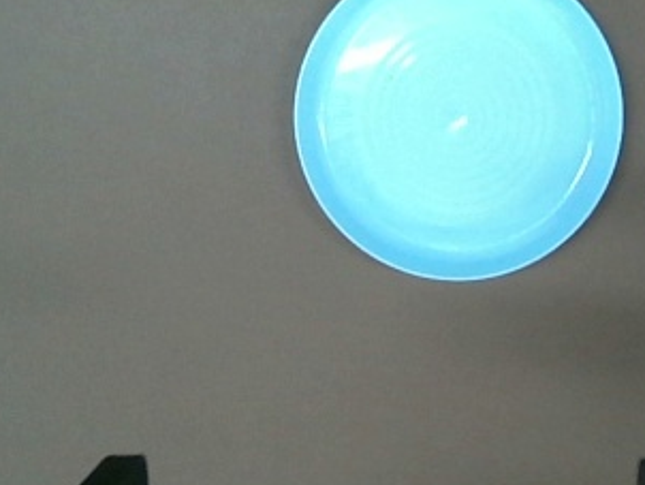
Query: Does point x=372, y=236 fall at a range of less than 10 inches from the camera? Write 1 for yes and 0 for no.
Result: 0
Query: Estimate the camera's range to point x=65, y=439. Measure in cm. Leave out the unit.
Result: 55.7
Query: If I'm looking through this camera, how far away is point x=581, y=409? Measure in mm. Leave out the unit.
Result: 490
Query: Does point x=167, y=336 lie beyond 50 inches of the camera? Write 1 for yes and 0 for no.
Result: 0
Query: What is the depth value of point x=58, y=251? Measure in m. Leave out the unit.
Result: 0.536
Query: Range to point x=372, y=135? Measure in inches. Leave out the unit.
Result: 18.9
